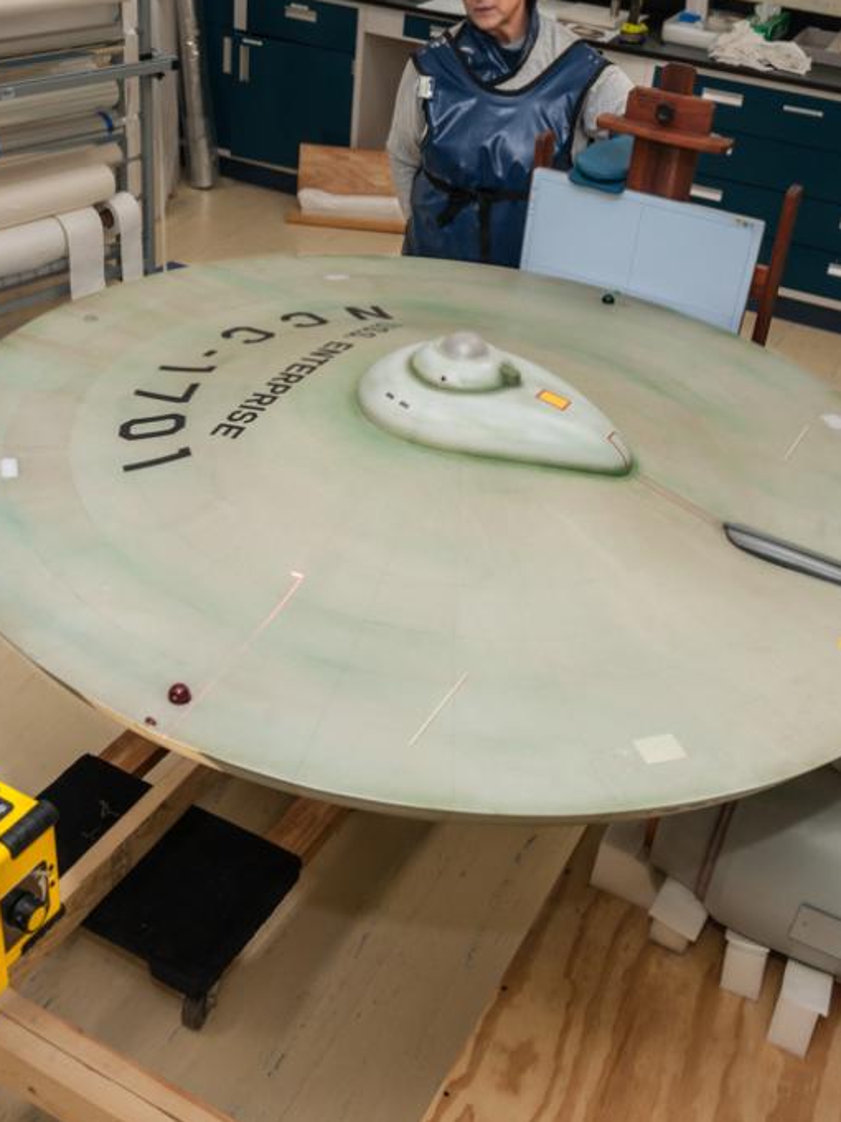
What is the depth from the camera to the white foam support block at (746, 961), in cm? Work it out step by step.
Edges: (748, 940), (736, 995)
Real size parallel to the image plane ≈ 7.3 cm
Size in the image = √((748 − 736)² + (995 − 940)²) = 56 px
Focal length ≈ 1220 px
Distance from the camera = focal length × real size / size in the image = 1220 × 7.3 / 56 = 159.0 cm
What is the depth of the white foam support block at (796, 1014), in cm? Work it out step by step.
Edges: (812, 969), (790, 1053)
Real size parallel to the image plane ≈ 10.8 cm
Size in the image = √((812 − 790)² + (1053 − 969)²) = 87 px
Distance from the camera = focal length × real size / size in the image = 1220 × 10.8 / 87 = 151.4 cm
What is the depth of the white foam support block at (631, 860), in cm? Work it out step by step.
Edges: (644, 821), (644, 910)
Real size parallel to the image plane ≈ 12.1 cm
Size in the image = 910 − 821 = 89 px
Distance from the camera = focal length × real size / size in the image = 1220 × 12.1 / 89 = 165.9 cm
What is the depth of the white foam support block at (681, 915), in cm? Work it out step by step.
Edges: (690, 890), (660, 945)
Real size parallel to the image plane ≈ 8.3 cm
Size in the image = √((690 − 660)² + (945 − 890)²) = 63 px
Distance from the camera = focal length × real size / size in the image = 1220 × 8.3 / 63 = 160.7 cm
